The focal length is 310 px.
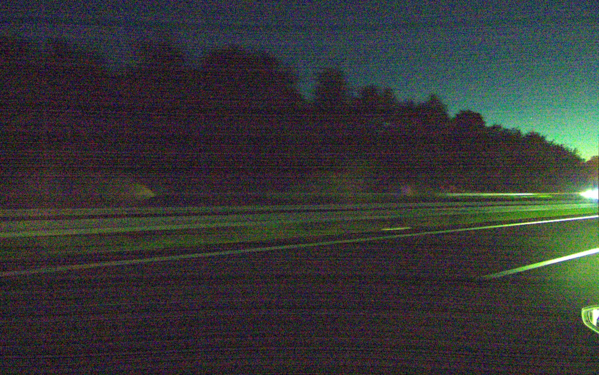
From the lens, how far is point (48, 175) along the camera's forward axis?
2449cm

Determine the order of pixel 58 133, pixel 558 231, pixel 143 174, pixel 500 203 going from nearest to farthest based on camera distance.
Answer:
pixel 558 231 < pixel 500 203 < pixel 58 133 < pixel 143 174

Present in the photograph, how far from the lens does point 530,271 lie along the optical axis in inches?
230

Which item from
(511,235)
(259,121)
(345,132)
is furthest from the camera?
(345,132)

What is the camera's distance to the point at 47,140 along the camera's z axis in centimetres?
2543

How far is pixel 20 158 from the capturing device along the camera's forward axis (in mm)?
24694

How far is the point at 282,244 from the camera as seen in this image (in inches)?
313

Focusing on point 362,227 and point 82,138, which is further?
point 82,138

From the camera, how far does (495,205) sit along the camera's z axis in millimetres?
16930

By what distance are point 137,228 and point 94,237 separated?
95cm

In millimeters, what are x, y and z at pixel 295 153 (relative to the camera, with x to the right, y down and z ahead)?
(-698, -4226, 37394)

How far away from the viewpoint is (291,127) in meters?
41.4

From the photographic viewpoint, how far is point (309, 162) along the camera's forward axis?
126ft

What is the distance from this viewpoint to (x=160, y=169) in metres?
29.5

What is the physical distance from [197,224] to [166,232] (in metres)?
0.93

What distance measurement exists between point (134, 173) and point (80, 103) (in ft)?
29.9

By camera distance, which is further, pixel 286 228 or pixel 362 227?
pixel 362 227

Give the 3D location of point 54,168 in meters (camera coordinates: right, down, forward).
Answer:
(-20.14, -1.66, 25.05)

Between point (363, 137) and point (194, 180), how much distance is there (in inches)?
944

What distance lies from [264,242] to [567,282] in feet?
20.8

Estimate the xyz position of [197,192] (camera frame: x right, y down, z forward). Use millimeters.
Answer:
(-9039, 272, 26637)

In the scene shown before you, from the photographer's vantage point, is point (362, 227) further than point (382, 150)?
No

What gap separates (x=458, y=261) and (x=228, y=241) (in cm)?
564
